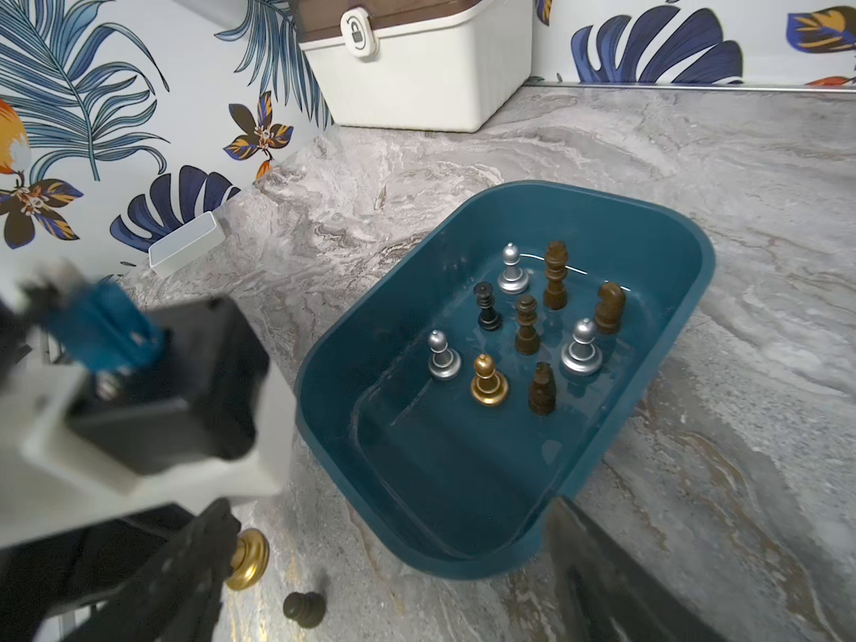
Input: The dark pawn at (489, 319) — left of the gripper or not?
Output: No.
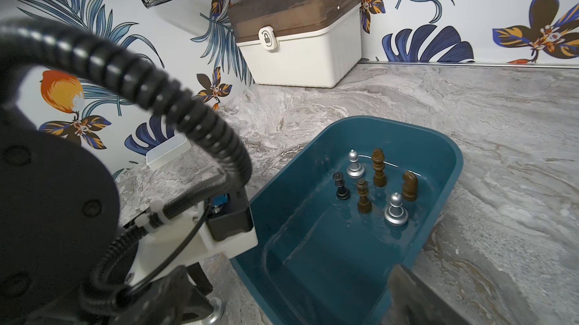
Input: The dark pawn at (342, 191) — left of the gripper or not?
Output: No.
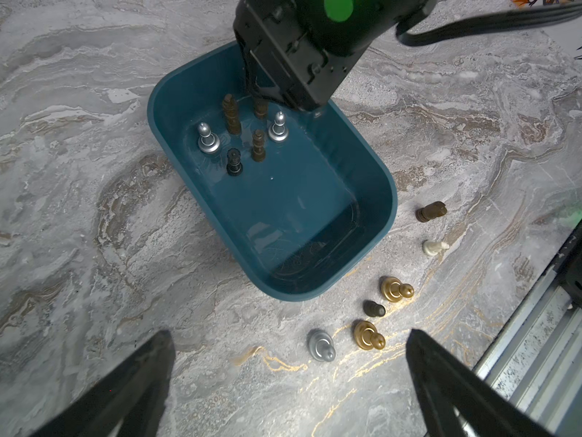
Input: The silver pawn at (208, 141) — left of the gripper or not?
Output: Yes.
